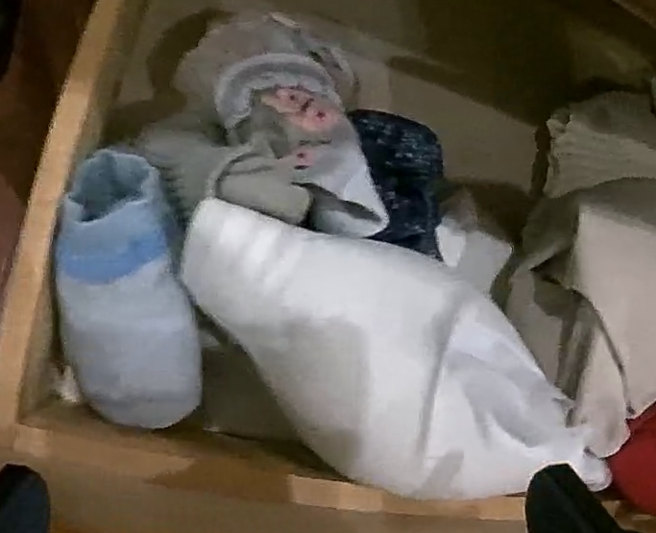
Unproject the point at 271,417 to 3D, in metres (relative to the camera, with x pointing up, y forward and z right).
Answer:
(-0.065, 0.250, -0.024)

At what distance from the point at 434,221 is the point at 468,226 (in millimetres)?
33

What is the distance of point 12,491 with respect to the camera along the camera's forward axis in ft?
0.28

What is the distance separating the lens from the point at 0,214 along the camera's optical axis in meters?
0.46

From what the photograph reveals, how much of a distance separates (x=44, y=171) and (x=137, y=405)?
8.8 centimetres

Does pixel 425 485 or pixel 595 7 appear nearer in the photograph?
pixel 425 485

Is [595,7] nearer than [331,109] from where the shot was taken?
No

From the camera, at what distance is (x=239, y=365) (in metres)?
0.25

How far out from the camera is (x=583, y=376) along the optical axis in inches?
7.60

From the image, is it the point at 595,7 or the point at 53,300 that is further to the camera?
the point at 595,7

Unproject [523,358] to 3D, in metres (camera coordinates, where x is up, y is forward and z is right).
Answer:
(-0.030, 0.185, 0.064)

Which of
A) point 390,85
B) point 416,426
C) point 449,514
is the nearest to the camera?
point 416,426

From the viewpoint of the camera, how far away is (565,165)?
0.26 meters

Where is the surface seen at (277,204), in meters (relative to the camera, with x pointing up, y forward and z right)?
(0.019, 0.180, -0.016)

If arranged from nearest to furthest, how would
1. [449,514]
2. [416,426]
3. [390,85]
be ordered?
[416,426] → [449,514] → [390,85]

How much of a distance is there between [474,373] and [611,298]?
0.07m

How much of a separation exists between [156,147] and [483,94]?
18.8 cm

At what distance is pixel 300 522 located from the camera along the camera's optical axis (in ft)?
0.53

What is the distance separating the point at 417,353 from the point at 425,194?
0.07 meters

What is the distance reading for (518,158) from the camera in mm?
311

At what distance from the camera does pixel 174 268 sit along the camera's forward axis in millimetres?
179

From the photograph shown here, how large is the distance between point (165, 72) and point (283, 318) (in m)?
0.15

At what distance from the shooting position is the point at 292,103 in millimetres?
207
